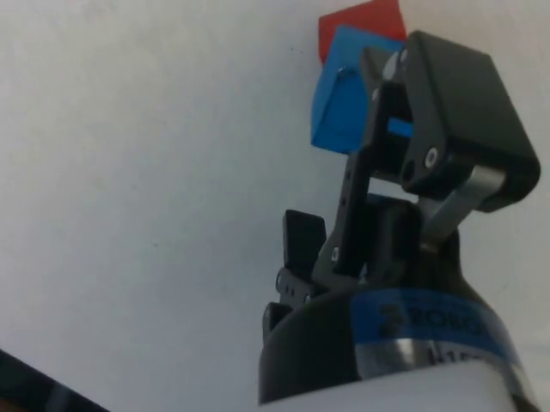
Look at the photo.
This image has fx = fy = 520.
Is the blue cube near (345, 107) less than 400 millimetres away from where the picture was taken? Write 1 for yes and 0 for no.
1
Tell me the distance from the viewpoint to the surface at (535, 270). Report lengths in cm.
47.4 centimetres.
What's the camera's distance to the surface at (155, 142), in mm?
405 millimetres.
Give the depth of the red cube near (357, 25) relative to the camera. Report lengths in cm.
30.6 centimetres.
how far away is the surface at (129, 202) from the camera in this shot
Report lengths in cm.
45.0 centimetres.
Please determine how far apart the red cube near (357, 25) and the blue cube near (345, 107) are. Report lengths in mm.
74 millimetres.
